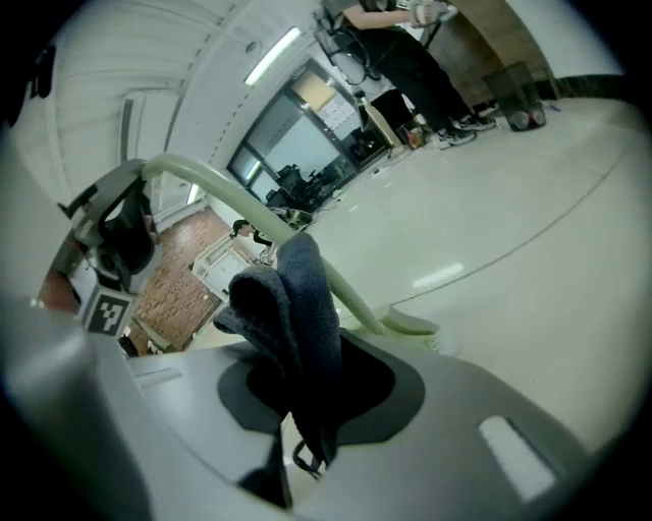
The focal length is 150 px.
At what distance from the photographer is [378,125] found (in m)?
2.23

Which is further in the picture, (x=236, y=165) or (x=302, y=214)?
(x=236, y=165)

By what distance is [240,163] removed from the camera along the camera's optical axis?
342.4cm

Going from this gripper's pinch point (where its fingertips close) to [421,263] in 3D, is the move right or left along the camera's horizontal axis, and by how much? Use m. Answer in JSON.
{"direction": "right", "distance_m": 0.203}

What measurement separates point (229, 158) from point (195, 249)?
8.571ft

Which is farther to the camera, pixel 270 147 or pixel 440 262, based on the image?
pixel 270 147

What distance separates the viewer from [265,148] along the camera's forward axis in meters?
3.09

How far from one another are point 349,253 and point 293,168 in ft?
9.96

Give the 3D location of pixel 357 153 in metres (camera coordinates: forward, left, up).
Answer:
(2.760, -0.603, 2.085)

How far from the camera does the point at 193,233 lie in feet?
11.20

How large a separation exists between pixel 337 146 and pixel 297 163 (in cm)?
97.6

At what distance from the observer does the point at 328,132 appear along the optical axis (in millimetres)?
2635

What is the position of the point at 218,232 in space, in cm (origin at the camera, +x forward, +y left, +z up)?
(401.2, 323.4, 69.6)

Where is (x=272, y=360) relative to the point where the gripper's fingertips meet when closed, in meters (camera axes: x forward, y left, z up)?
(-0.036, 0.022, -0.003)

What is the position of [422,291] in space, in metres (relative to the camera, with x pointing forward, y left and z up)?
(0.245, -0.168, -0.063)

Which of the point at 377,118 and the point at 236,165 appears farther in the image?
the point at 236,165

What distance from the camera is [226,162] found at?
3374mm

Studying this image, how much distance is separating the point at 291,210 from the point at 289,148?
6.953ft

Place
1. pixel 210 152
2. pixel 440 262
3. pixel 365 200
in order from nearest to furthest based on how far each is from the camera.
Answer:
pixel 440 262 → pixel 365 200 → pixel 210 152

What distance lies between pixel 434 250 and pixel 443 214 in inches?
5.40

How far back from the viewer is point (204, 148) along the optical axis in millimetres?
2442

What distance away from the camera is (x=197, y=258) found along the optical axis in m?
1.62

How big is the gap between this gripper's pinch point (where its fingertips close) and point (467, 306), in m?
0.21

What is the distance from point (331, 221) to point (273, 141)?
318.5 cm

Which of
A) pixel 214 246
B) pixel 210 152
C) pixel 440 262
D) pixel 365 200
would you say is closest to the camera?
pixel 440 262

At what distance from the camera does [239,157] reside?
10.925 ft

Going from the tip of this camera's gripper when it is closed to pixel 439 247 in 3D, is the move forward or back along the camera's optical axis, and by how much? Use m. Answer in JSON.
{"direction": "forward", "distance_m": 0.176}
